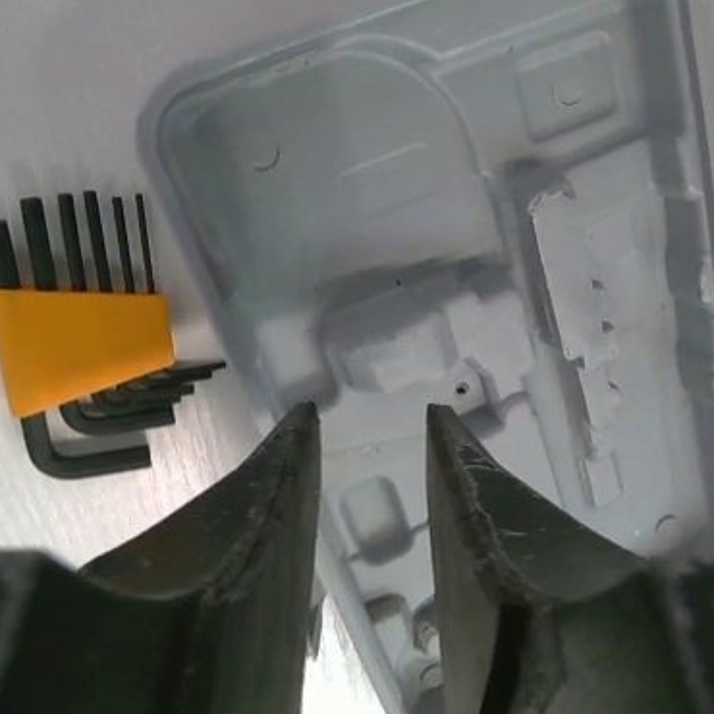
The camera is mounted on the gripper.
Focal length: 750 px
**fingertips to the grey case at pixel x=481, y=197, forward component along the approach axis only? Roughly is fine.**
6 centimetres ahead.

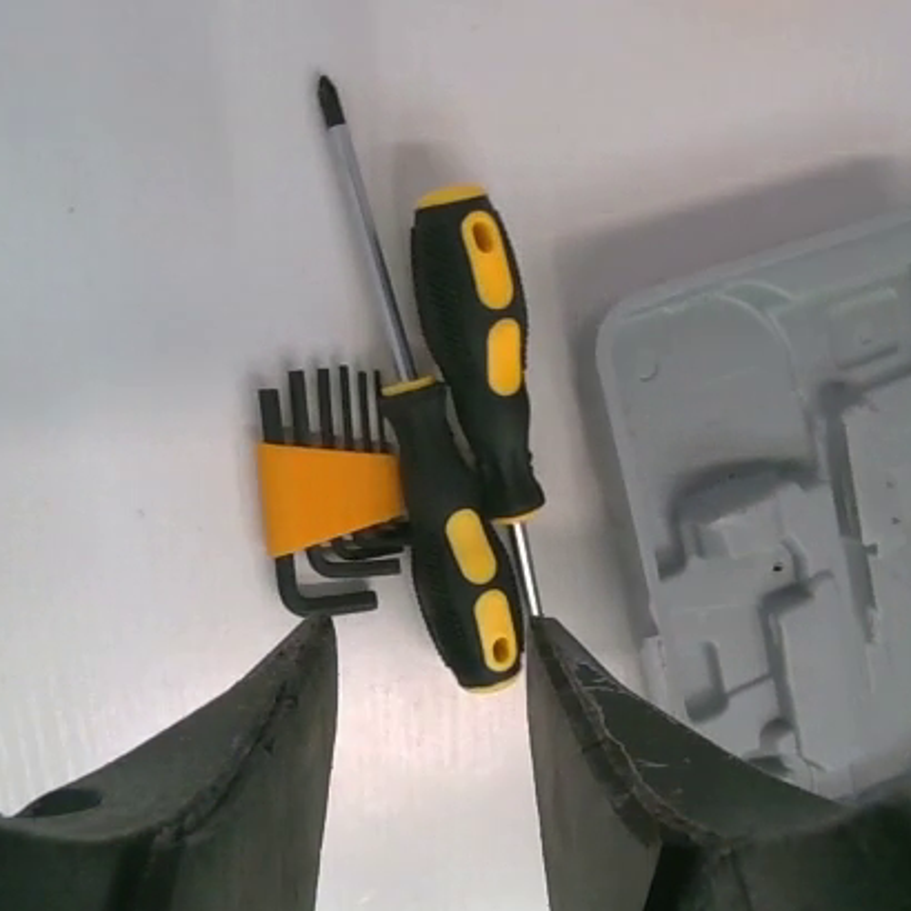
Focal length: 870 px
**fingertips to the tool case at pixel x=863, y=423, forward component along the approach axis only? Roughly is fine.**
10 centimetres ahead.

